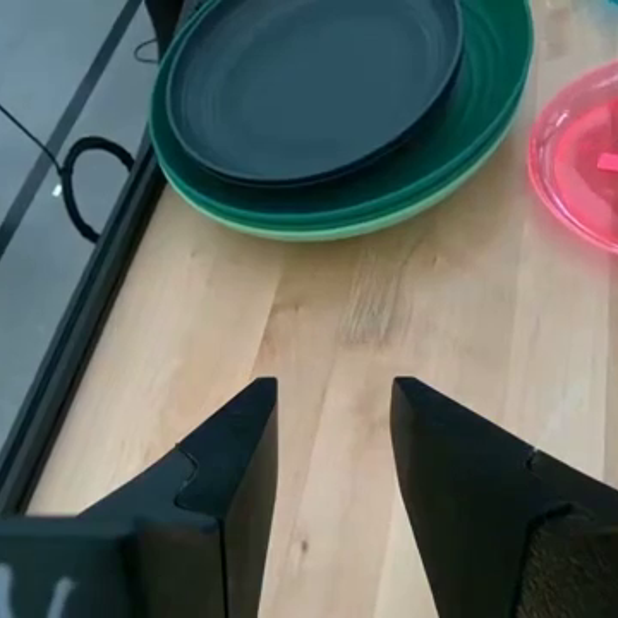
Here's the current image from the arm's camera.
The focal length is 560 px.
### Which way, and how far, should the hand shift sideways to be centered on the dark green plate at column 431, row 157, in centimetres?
7.3 cm right.

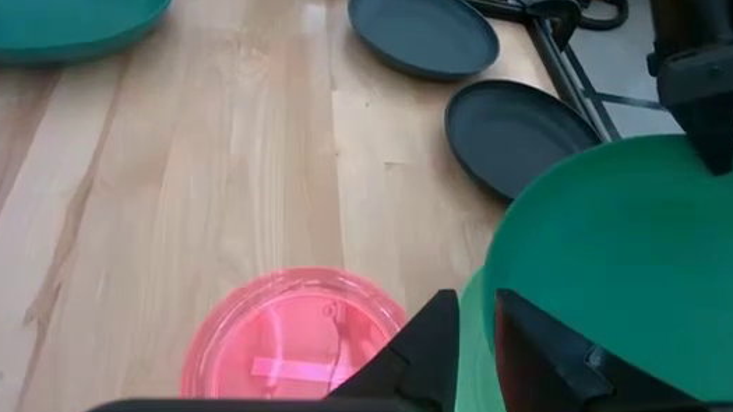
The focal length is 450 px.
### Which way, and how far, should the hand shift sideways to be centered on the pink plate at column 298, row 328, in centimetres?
10.3 cm left.

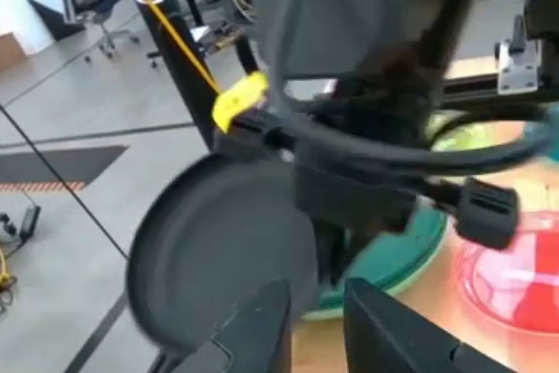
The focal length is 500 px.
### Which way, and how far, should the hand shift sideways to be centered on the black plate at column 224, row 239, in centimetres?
5.5 cm left.

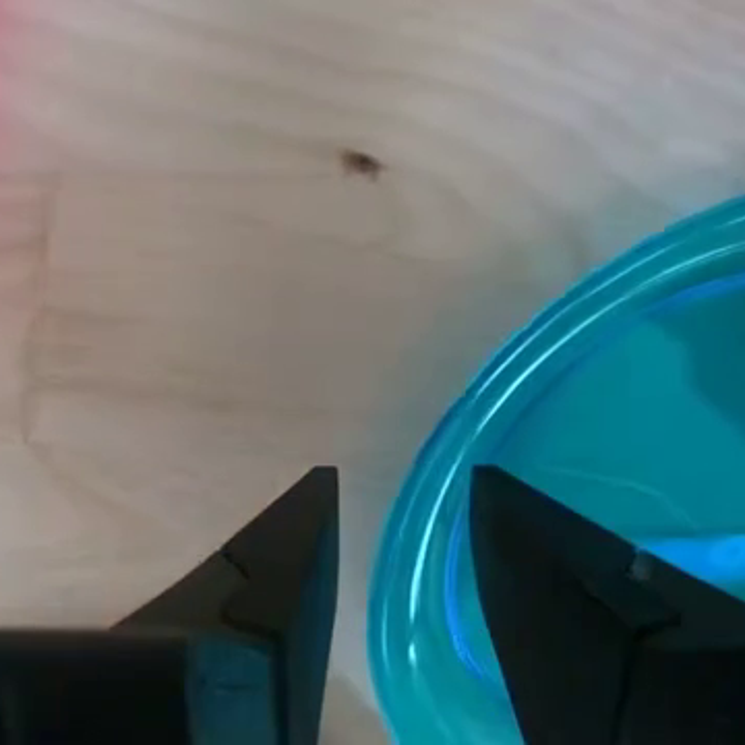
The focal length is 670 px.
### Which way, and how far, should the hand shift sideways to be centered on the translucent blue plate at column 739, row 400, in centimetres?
6.3 cm right.

